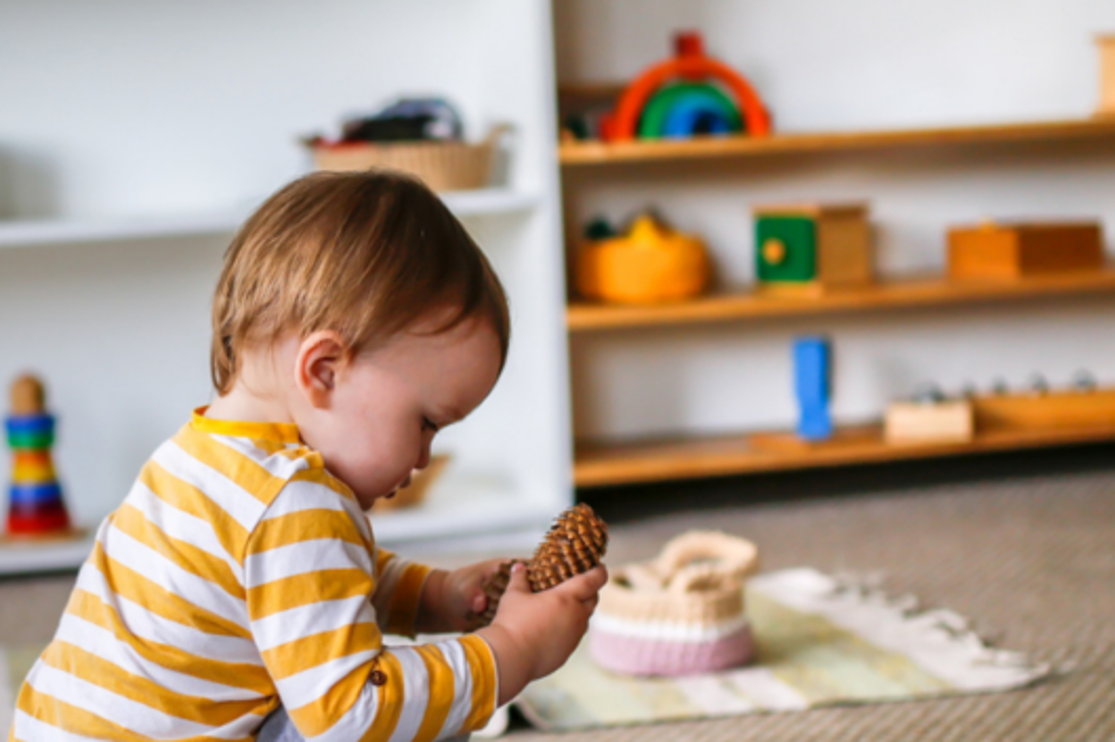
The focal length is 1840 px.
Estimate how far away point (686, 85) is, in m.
2.527
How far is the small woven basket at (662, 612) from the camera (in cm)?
171.5
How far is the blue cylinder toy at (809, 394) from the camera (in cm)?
257.0
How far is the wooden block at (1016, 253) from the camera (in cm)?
258.6
